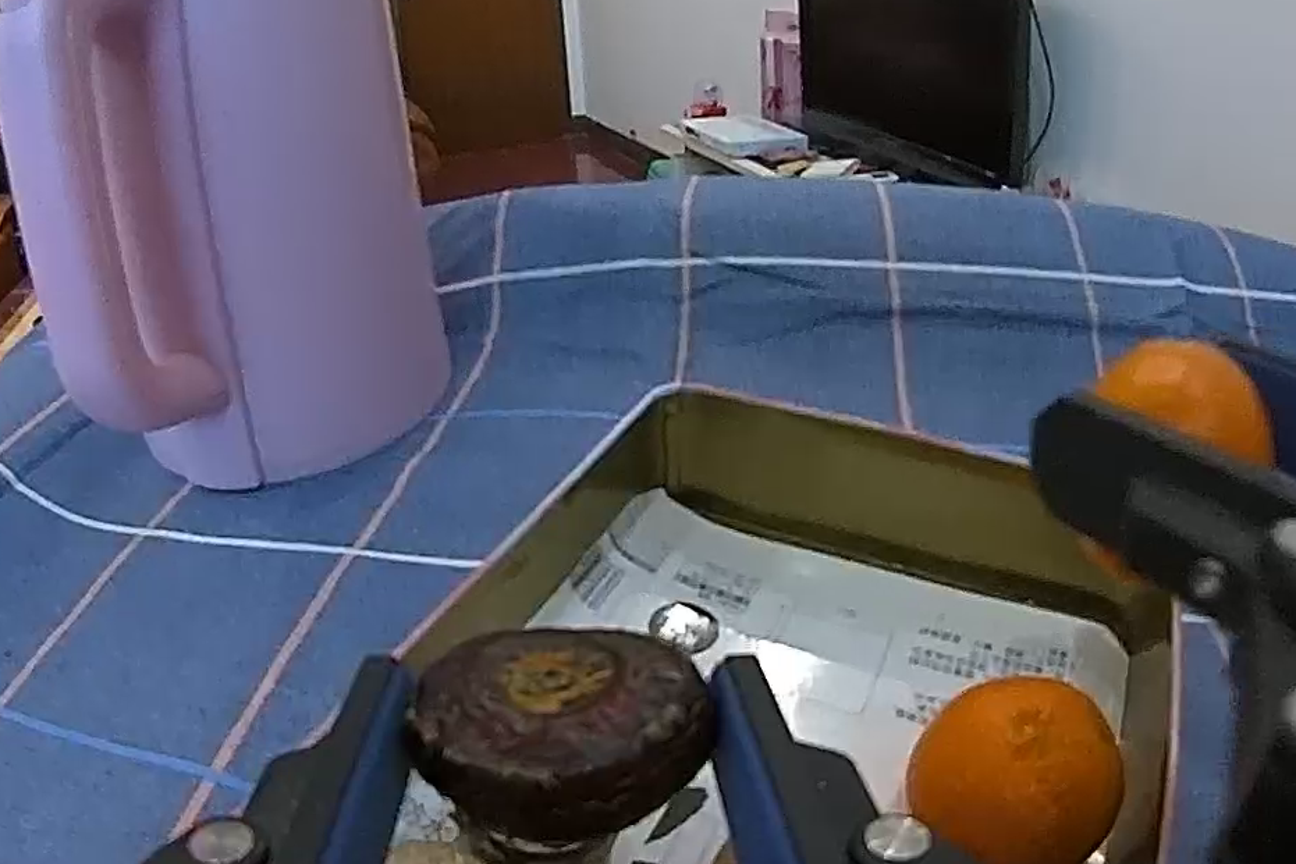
### Would the dark round cake-like disc be narrow enough to fit between fingers spread 1.9 centimetres apart? (yes/no)
no

### To be placed on the television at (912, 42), does the dark round cake-like disc have to go down or up in the frame?
up

### Where is the dark round cake-like disc relative to the television in the image, left or right?
left

### In camera depth, does carrying the dark round cake-like disc to the television take it farther from the lens or closer to the lens?
farther

